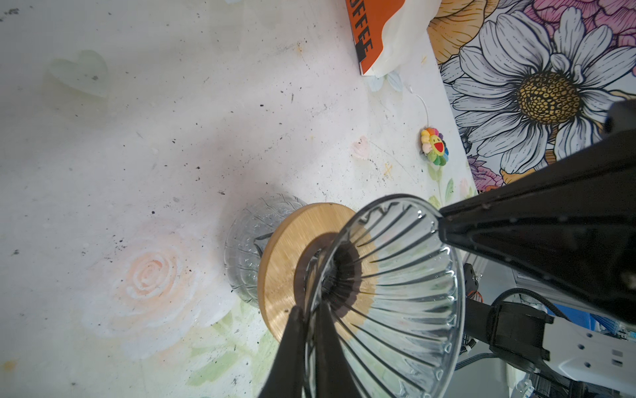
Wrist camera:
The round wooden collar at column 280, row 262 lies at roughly 0.141 m from the camera.
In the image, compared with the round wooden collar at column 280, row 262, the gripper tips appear lower.
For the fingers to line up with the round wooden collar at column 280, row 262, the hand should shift 0.018 m left.
